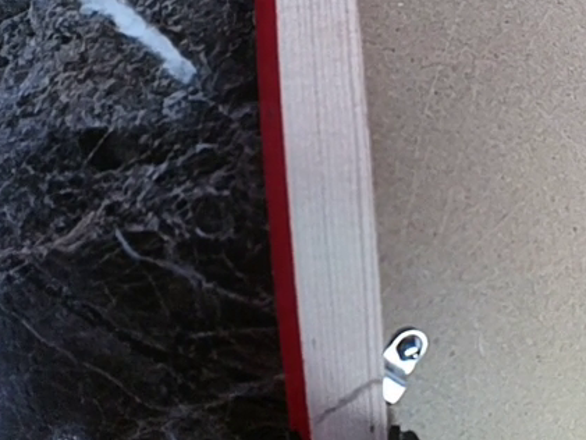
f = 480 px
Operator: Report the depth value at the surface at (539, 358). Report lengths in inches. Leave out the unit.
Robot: 4.4
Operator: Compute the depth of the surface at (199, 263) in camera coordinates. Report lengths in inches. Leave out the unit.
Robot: 3.7
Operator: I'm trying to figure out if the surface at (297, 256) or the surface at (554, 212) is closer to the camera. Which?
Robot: surface at (297, 256)
